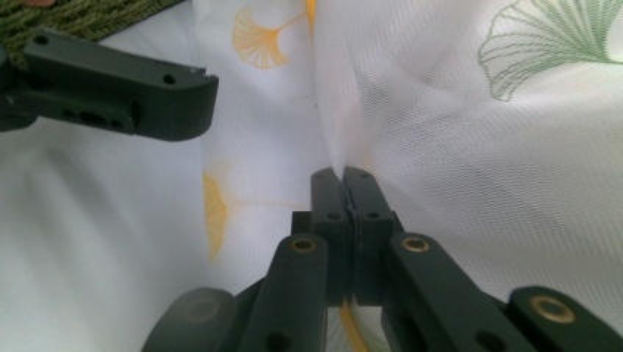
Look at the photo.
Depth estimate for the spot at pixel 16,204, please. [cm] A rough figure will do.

16 centimeters.

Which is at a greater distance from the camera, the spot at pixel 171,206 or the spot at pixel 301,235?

It would be the spot at pixel 171,206.

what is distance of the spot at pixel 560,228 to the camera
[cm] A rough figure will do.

Roughly 14 centimeters.

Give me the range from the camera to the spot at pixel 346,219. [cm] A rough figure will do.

Maybe 8 centimeters.

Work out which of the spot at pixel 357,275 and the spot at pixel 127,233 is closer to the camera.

That would be the spot at pixel 357,275.

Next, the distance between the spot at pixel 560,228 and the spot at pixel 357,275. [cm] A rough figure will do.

Somewhere around 12 centimeters.

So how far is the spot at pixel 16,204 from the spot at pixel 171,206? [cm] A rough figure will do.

Somewhere around 8 centimeters.

